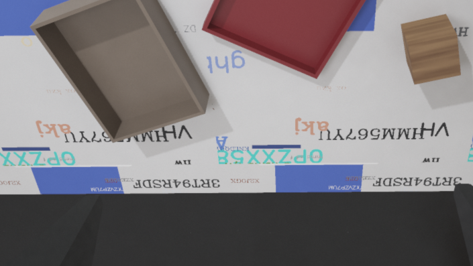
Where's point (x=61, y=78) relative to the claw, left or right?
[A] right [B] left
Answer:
[B] left
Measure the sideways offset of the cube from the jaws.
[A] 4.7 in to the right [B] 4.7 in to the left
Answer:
[A] 4.7 in to the right
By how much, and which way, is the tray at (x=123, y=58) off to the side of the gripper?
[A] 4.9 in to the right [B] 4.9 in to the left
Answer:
[B] 4.9 in to the left
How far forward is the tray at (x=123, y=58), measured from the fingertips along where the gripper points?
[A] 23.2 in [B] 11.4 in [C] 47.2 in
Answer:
[B] 11.4 in
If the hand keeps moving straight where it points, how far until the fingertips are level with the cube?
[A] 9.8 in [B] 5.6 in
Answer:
[A] 9.8 in
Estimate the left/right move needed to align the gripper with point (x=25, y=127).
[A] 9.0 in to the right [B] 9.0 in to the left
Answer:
[B] 9.0 in to the left
